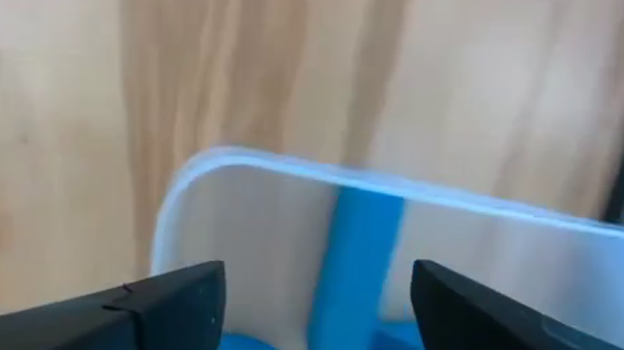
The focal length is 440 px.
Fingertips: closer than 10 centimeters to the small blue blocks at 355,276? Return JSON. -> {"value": true}
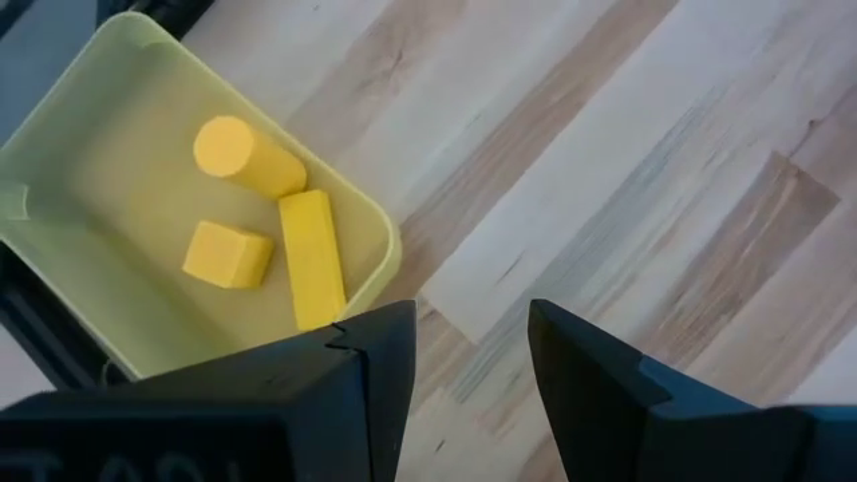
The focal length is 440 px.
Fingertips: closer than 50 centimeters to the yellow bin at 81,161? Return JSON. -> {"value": true}
